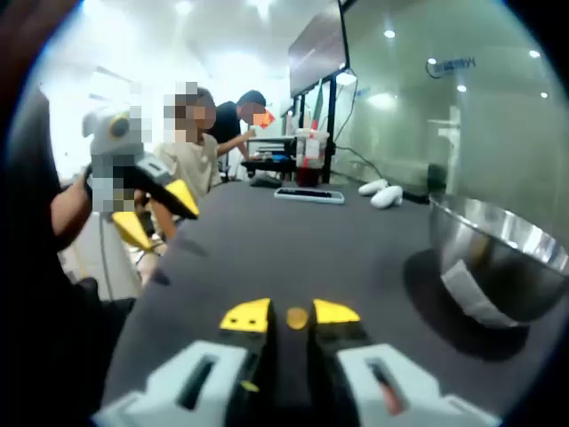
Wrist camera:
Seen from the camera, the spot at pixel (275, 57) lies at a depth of 88.4 in.
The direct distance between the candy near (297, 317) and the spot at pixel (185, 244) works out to 6.8 in.
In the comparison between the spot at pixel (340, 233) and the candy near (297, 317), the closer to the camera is the candy near (297, 317).
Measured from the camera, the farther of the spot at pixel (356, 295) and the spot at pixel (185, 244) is the spot at pixel (185, 244).
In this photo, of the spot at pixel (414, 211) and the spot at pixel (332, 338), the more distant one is the spot at pixel (414, 211).
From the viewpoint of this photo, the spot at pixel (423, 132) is 21.7 in away.
